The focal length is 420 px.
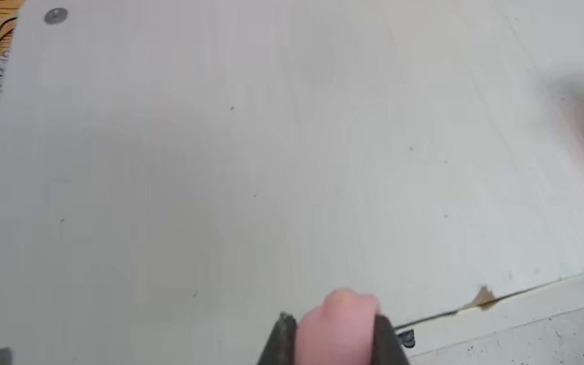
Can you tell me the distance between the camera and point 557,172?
176 mm

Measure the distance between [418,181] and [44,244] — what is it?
152mm

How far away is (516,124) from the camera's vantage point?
0.19 m

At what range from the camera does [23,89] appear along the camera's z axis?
0.21 meters

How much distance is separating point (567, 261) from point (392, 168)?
0.08m

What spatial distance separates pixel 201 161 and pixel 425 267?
103 millimetres

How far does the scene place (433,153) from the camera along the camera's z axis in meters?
0.18

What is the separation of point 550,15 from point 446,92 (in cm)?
8.5

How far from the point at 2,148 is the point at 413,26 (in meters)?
0.20

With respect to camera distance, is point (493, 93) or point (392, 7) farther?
point (392, 7)

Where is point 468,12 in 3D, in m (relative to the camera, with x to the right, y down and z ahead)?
(0.100, -0.090, 0.216)

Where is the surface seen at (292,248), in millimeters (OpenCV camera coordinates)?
(1, 23, 173)

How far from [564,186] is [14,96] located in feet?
0.84

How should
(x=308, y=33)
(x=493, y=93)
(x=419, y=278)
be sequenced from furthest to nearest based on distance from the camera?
(x=308, y=33) > (x=493, y=93) > (x=419, y=278)

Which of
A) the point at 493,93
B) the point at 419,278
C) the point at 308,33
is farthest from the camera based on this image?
the point at 308,33

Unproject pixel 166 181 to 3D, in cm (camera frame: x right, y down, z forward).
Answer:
(-5.3, -0.2, 18.8)

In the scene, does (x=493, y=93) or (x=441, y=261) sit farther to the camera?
(x=493, y=93)

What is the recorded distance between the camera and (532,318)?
423 millimetres

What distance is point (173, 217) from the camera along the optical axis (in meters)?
0.18

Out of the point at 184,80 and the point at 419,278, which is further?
the point at 184,80

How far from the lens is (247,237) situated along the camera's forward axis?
176 mm

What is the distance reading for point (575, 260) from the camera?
0.16 metres

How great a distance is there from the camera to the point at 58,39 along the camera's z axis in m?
0.22
